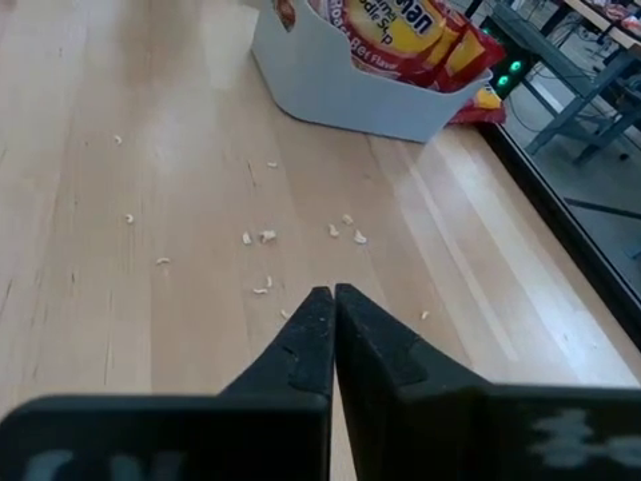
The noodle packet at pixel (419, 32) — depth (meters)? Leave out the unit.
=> 0.374
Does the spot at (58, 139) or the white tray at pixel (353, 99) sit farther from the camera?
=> white tray at pixel (353, 99)
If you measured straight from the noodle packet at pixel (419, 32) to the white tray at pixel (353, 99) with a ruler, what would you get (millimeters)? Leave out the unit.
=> 82
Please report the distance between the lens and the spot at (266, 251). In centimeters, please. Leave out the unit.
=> 25.1
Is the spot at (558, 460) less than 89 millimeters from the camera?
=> yes
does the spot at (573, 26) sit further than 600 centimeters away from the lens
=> no
